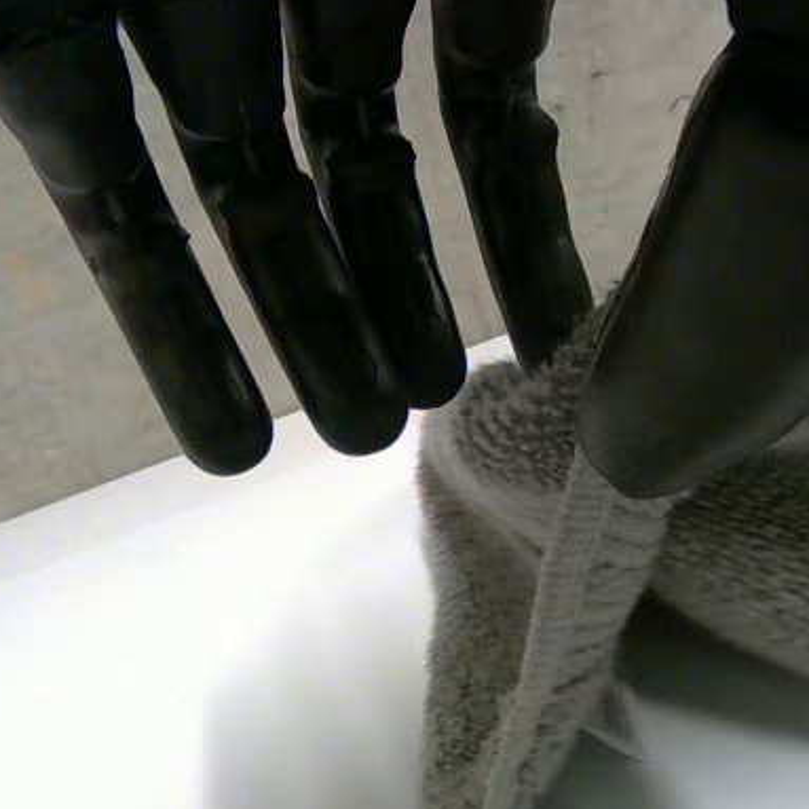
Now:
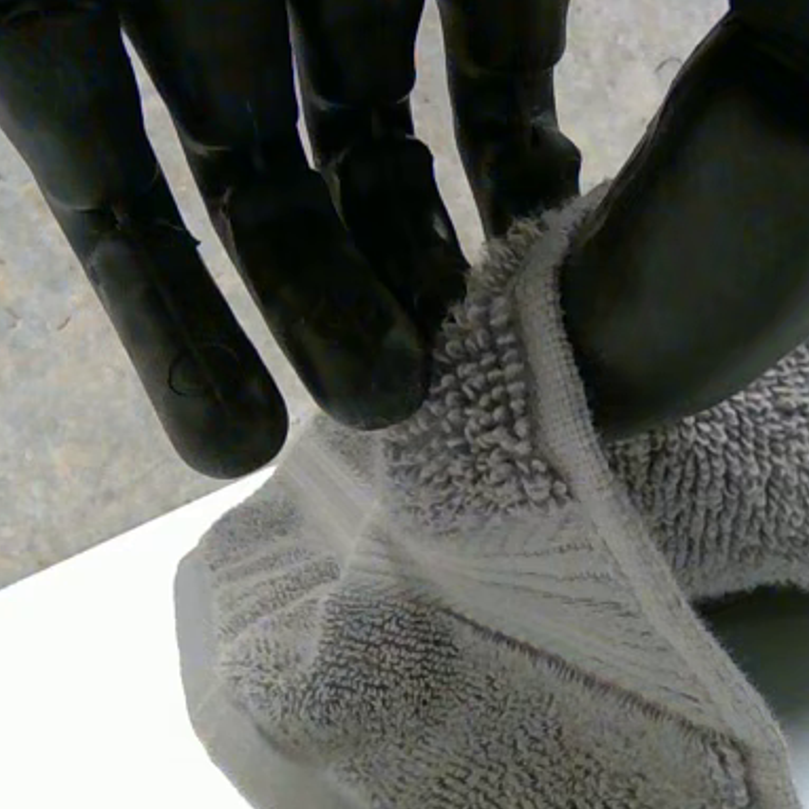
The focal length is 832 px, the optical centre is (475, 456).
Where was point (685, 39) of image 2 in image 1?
out of view
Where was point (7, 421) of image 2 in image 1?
[54, 346]
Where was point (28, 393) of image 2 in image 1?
[75, 320]
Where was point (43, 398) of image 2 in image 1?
[89, 325]
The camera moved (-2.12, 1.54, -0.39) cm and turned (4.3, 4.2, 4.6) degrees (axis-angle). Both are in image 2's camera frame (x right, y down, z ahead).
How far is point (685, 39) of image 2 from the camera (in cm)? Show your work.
Same point in image 1: out of view, so can't triangulate
Estimated depth ≈ 71.1 cm
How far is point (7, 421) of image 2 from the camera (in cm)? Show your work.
Same point in image 1: (54, 346)
Lens distortion: small
Without the rotation = (54, 346) rotated by (-4.3, -4.2, -4.6) degrees = (-28, 443)
Shift in x = -28 - 7 = -35 px
Pixels from centre = -28 - 475 = -503 px
Depth = (focal length × move right - pixels from centre × move ahead) / shift = (832 × (-2.12) - (-503) × (-0.39)) / (-35) = (-1763.84 - 196.17) / (-35) = -1960.01 / (-35) = 56.0 cm
